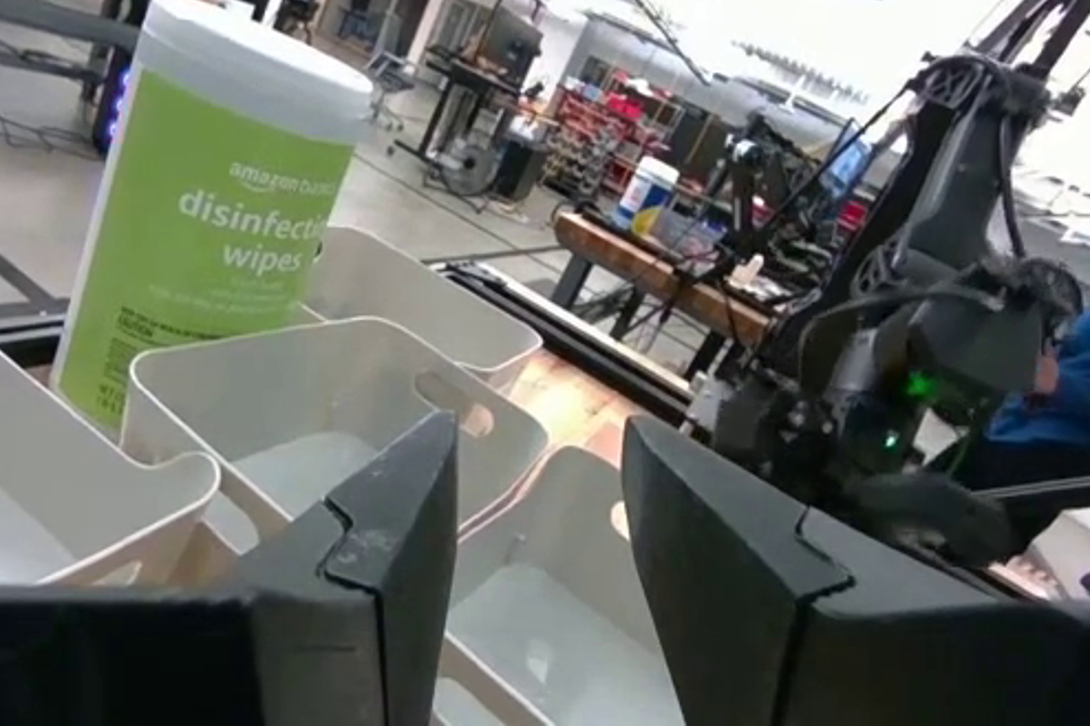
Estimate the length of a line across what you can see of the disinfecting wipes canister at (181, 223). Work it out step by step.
Physical size: about 9.9 cm
Endpoints: (98, 196), (309, 266)
Size in pixels = sqrt((309 - 98)^2 + (266 - 196)^2) = 222 px
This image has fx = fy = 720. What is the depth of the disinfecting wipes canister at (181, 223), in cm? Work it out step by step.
Distance from the camera = focal length * physical size / size in pixels = 720 * 9.9 / 222 = 32.1 cm
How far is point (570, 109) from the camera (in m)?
4.96
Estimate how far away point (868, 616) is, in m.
0.05
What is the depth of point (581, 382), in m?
0.75
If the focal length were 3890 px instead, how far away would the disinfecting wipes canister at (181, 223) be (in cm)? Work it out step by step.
Distance from the camera = focal length * physical size / size in pixels = 3890 * 9.9 / 222 = 173.5 cm
